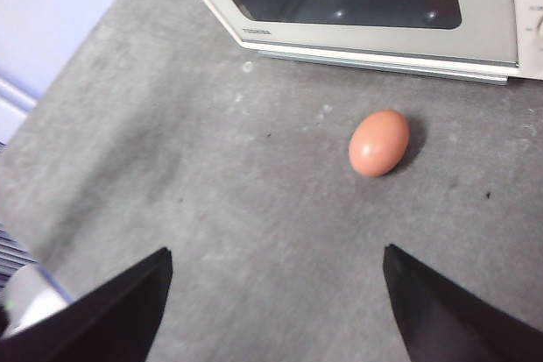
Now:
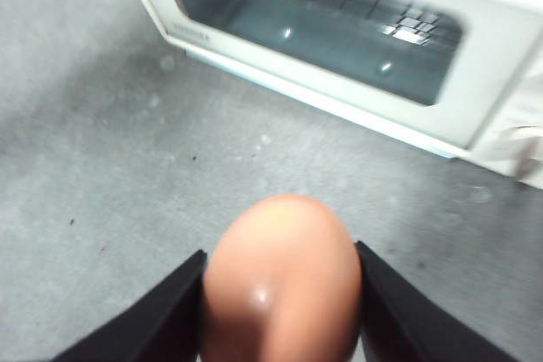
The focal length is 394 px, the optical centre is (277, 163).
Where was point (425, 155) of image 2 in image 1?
[486, 89]
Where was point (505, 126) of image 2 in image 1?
[533, 18]
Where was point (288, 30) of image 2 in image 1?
[341, 10]
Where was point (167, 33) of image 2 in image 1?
[242, 40]
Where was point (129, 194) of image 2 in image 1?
[220, 172]
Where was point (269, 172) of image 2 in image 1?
[331, 134]
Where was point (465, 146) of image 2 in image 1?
[515, 63]
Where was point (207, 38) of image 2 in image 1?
[268, 32]
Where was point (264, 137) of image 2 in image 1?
[326, 106]
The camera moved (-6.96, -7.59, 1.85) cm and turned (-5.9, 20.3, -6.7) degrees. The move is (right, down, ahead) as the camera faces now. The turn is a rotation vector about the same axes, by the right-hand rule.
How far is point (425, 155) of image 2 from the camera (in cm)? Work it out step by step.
Match in image 1: (486, 89)
Lens distortion: small
Corrected for the turn = (486, 89) rotated by (5.9, -20.3, 6.7) degrees = (341, 72)
Disparity in x = 341 - 425 = -84 px
Pixels from centre = 341 - 277 = 64 px
Depth = (focal length × move right - pixels from centre × move ahead) / disparity = (394 × (-6.96) - 64 × 1.85) / (-84) = (-2742.24 - 118.4) / (-84) = -2860.64 / (-84) = 34.1 cm
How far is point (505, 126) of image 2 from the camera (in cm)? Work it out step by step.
Match in image 1: (533, 18)
Lens distortion: small
Corrected for the turn = (533, 18) rotated by (5.9, -20.3, 6.7) degrees = (386, 16)
Disparity in x = 386 - 505 = -119 px
Pixels from centre = 386 - 277 = 109 px
Depth = (focal length × move right - pixels from centre × move ahead) / disparity = (394 × (-6.96) - 109 × 1.85) / (-119) = (-2742.24 - 201.65) / (-119) = -2943.89 / (-119) = 24.7 cm
